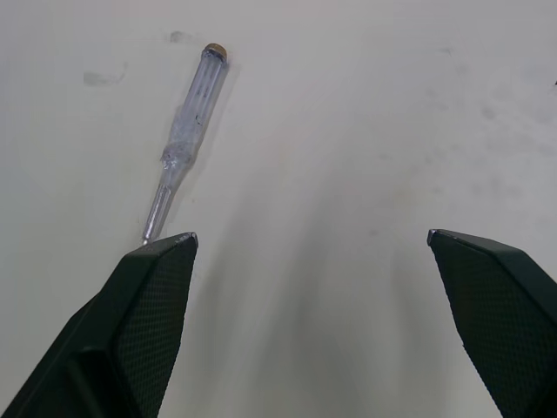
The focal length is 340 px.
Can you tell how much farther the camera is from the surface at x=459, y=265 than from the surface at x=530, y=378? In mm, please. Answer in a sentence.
In this image, the surface at x=459, y=265 is behind the surface at x=530, y=378 by roughly 25 millimeters.
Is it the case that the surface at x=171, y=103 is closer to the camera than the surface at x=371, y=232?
No
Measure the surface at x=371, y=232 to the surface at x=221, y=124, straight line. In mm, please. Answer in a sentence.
The surface at x=371, y=232 and the surface at x=221, y=124 are 96 millimeters apart.
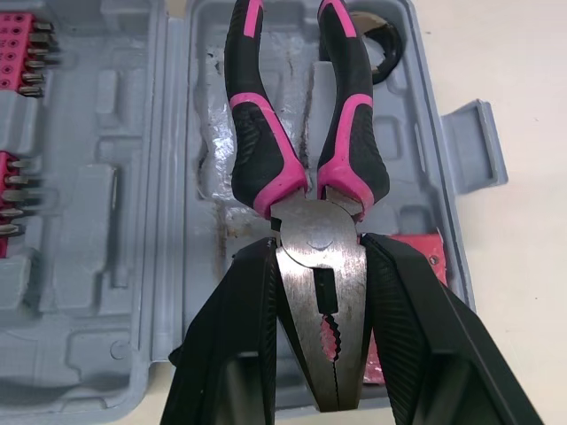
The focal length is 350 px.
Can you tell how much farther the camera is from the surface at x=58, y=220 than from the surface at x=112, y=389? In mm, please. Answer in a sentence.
In this image, the surface at x=58, y=220 is behind the surface at x=112, y=389 by roughly 25 millimeters.
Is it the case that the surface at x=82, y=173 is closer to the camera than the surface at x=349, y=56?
No
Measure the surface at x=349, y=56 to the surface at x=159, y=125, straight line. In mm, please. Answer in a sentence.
The surface at x=349, y=56 and the surface at x=159, y=125 are 94 millimeters apart.
